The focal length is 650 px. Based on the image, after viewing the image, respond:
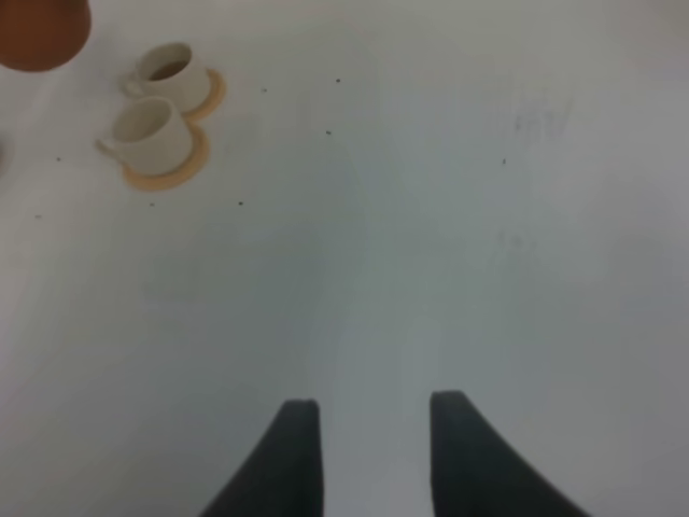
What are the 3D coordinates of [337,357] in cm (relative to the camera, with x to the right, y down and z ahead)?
(-0.3, 5.3, 36.5)

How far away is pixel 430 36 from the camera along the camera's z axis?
54.0 centimetres

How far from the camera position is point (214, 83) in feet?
1.838

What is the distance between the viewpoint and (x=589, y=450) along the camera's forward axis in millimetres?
305

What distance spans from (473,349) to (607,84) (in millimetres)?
233

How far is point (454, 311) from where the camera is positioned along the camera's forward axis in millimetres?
368

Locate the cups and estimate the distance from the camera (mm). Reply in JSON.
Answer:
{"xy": [151, 130], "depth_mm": 502}

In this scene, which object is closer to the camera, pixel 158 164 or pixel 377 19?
pixel 158 164

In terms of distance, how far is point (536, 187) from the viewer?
412 millimetres

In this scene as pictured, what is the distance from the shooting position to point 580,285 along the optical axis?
361 millimetres

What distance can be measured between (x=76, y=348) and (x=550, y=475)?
288mm

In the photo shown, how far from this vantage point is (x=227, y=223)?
453mm

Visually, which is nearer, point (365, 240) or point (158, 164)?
point (365, 240)

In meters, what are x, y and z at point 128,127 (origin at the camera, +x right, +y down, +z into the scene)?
(-0.162, -0.102, 0.495)

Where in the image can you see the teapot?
[39, 27]

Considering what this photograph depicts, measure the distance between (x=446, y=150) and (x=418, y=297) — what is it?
0.412 ft

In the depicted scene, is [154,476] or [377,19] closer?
[154,476]

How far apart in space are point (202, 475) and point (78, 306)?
0.532ft

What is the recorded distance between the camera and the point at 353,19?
580mm
